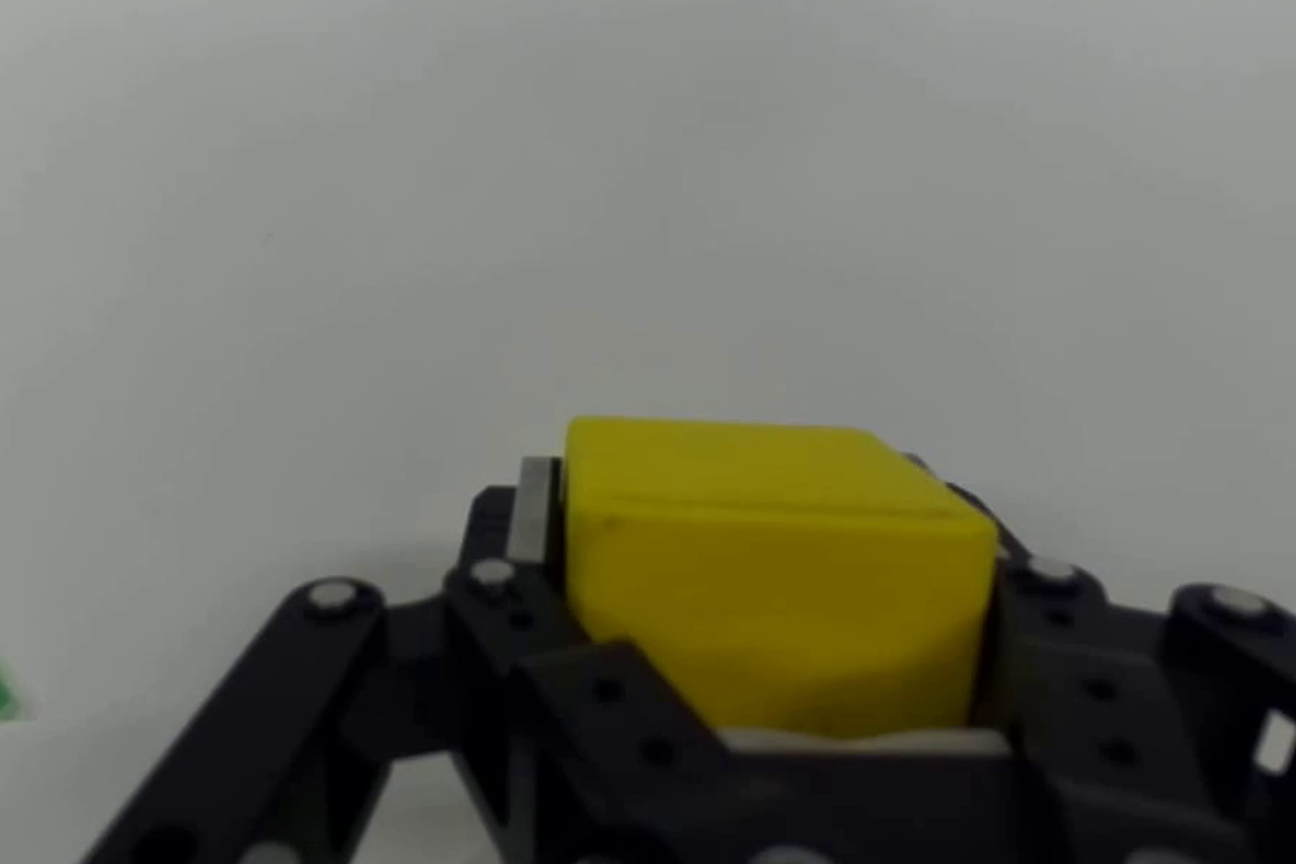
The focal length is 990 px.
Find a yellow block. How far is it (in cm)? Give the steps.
Location: (779, 555)
Opposite edges: (567, 570), (989, 589)
Size in the image = √((989 − 567)² + (589 − 570)²) = 422 px
Actual size ≈ 5.2 cm
Distance from the camera = focal length × actual size / size in the image = 990 × 5.2 / 422 = 12.2 cm
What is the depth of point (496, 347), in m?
0.220
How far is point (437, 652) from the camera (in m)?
0.122
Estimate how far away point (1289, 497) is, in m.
0.226
